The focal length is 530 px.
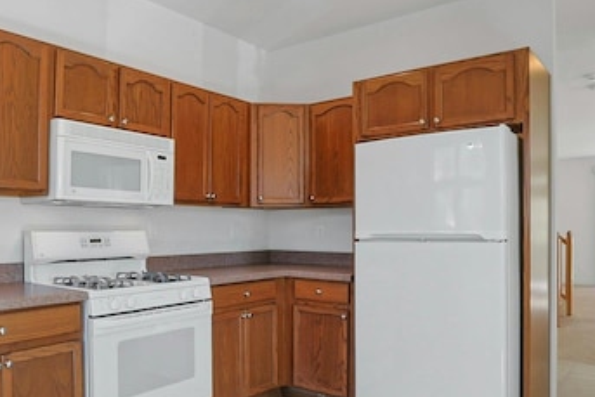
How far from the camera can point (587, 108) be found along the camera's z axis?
22.0ft

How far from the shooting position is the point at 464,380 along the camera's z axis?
8.56 ft

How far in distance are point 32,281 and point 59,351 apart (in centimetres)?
59

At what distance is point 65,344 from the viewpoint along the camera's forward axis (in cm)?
226

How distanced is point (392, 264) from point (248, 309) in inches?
37.7

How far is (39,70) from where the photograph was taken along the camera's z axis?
2.55 m

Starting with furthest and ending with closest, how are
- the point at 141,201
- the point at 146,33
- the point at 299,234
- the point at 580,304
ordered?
the point at 580,304, the point at 299,234, the point at 146,33, the point at 141,201

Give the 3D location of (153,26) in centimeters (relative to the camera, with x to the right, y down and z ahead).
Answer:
(-97, -114, 355)

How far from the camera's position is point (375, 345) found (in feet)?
9.58

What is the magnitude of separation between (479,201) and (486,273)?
0.34 metres

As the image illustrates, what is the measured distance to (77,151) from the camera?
265 cm

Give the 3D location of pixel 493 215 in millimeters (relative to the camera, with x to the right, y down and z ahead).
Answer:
(921, 89, 2570)

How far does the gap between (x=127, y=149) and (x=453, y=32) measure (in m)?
2.23

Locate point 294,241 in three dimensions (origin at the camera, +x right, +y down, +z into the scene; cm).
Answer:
(-4, 36, 425)

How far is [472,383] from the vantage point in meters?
2.58

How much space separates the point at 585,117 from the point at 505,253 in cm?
553

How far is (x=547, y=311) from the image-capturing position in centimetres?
317

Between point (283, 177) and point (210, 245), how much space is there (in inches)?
29.1

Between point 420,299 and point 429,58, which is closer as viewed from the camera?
point 420,299

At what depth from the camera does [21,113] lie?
2.48 m

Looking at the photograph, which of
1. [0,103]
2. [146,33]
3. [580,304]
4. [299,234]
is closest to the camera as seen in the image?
[0,103]

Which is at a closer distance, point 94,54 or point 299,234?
point 94,54

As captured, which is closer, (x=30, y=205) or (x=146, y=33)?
(x=30, y=205)
